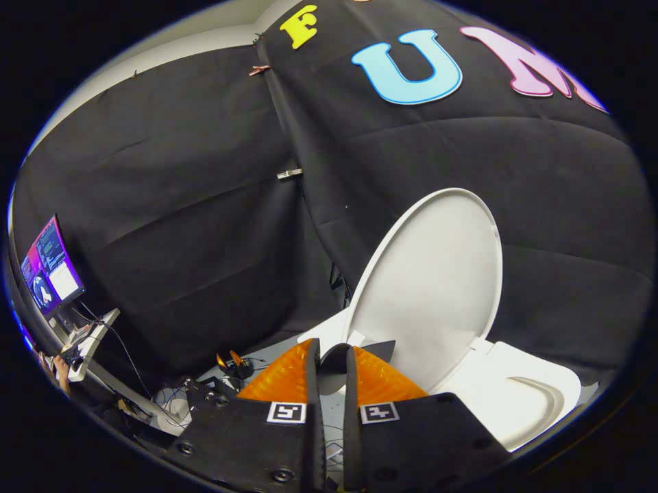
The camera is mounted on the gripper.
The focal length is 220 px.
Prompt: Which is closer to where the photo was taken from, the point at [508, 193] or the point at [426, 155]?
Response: point at [508, 193]

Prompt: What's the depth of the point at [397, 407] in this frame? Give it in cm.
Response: 6.0

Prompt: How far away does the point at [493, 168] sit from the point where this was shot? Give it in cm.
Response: 41.0

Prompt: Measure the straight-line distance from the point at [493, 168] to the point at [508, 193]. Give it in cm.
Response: 7.9

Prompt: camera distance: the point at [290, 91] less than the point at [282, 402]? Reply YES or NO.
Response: NO

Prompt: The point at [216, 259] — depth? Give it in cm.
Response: 97.1

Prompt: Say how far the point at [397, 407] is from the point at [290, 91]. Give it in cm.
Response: 116.4

